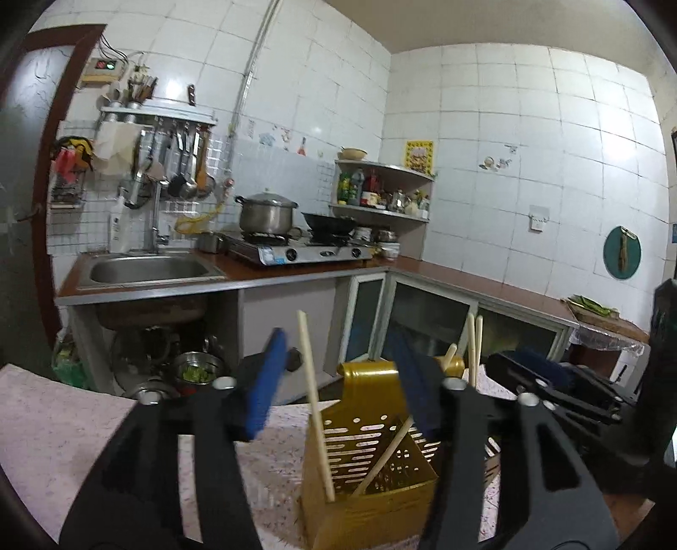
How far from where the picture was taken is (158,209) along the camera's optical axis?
35.24 inches

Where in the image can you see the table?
(64, 432)

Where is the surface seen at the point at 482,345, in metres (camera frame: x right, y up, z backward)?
(0.755, -0.399, -1.178)

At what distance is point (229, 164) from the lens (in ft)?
3.894

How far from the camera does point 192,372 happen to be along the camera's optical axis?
0.898m

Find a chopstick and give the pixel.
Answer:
(315, 406)

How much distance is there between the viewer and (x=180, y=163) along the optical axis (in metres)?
0.940

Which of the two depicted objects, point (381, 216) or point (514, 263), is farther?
point (381, 216)

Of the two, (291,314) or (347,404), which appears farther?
(291,314)

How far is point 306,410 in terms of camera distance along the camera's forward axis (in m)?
0.320

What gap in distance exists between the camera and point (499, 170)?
4.850 feet

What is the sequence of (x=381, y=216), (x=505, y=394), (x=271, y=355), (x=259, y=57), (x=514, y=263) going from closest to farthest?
(x=271, y=355), (x=505, y=394), (x=259, y=57), (x=514, y=263), (x=381, y=216)

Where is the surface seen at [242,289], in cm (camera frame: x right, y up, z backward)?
(-31.9, -6.6, -83.5)

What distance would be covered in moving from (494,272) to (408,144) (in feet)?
3.998

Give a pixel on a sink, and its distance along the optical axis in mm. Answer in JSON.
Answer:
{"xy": [148, 269], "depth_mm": 770}

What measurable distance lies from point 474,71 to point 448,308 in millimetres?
1872

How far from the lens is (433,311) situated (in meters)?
1.345

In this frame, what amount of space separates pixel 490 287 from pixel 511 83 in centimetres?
157.2

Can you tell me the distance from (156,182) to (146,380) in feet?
2.787

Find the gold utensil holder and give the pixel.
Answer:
(368, 504)

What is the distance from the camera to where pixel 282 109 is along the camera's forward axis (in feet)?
4.389
